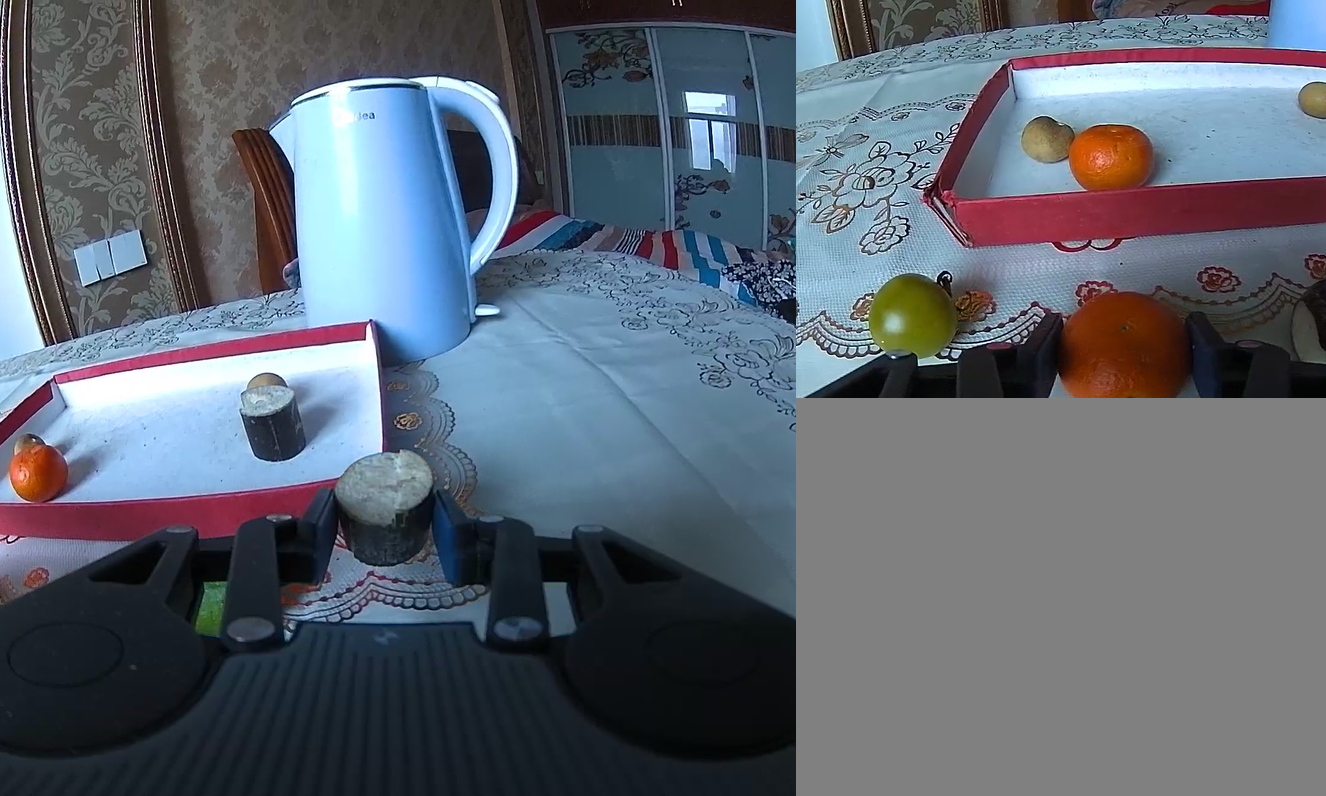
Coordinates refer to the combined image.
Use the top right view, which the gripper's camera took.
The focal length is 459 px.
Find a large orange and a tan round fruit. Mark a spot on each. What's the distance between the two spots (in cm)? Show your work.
Large orange: at (1125, 355), depth ≈ 12.5 cm
Tan round fruit: at (1044, 138), depth ≈ 26.8 cm
Gap across the image ≈ 9.7 cm
Depth gap = 26.8 - 12.5 = 14.3 cm
Straight-line distance = √(gap across the image² + depth gap²) = √(9.7² + 14.3²) = 17.3 cm
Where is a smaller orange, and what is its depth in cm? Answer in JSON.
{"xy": [1112, 156], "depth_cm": 23.2}
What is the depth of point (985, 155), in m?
0.28
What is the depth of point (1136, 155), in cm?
23.6
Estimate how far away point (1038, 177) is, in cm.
27.0
